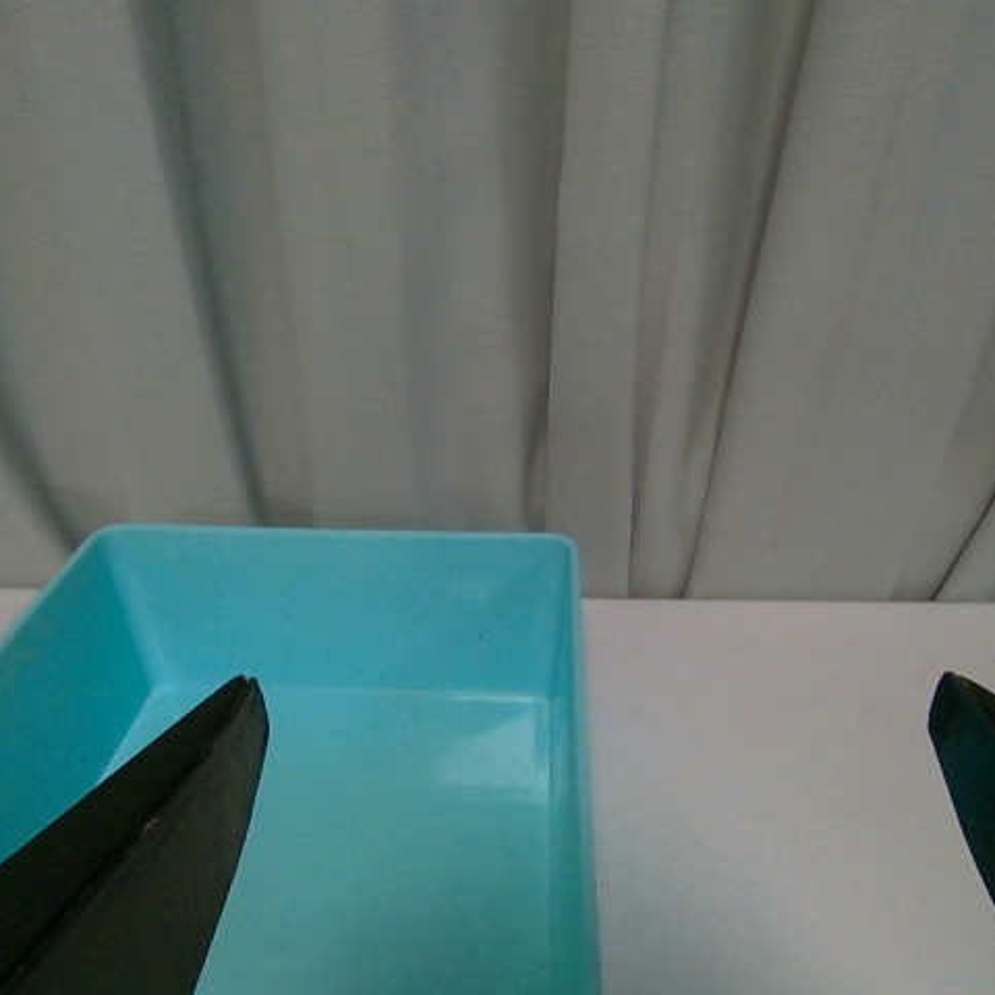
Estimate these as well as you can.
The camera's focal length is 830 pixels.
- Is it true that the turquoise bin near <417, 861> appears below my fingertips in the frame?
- Yes.
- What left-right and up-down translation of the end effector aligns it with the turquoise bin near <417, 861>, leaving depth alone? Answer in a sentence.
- To point right at the turquoise bin near <417, 861>, I need to shift 5.1 cm to the left and 25.3 cm down.
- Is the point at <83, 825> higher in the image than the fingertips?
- No.
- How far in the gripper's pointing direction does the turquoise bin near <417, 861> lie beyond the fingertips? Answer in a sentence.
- Along the gripper's pointing direction, the turquoise bin near <417, 861> lies ahead of the fingertips by 16.4 cm.
